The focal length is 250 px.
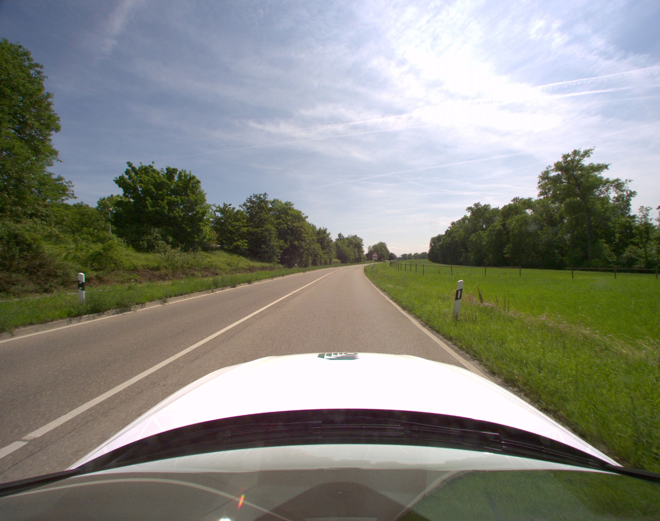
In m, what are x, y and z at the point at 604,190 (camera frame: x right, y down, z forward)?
(76.24, -18.97, 69.65)

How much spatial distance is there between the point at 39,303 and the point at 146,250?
55.1 ft

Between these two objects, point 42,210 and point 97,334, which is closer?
point 97,334

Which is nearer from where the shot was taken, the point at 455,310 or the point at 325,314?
the point at 455,310

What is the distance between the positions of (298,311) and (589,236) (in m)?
95.5

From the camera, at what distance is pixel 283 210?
4333 cm

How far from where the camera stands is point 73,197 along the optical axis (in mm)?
12348

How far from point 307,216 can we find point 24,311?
41.7 meters

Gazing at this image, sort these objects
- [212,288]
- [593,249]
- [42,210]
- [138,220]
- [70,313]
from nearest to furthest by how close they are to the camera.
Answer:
[70,313]
[212,288]
[42,210]
[138,220]
[593,249]

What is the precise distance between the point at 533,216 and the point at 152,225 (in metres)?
99.6

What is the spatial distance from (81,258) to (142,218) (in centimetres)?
1070

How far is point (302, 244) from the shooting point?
42153 mm

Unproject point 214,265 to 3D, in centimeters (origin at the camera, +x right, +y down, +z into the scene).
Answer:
(-1071, 59, 2204)

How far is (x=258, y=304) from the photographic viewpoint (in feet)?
27.3

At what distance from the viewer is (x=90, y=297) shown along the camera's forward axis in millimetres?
6513

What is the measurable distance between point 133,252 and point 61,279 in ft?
28.6

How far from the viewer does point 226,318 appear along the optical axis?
638 centimetres

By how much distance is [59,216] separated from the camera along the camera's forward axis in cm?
1709

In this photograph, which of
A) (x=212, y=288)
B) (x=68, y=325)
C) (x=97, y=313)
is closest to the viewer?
(x=68, y=325)

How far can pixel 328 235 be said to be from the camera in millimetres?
75019

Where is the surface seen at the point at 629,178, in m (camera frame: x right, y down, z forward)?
(78.67, -21.12, 65.94)

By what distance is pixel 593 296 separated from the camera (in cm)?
1158

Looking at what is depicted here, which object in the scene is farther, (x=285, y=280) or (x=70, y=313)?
(x=285, y=280)
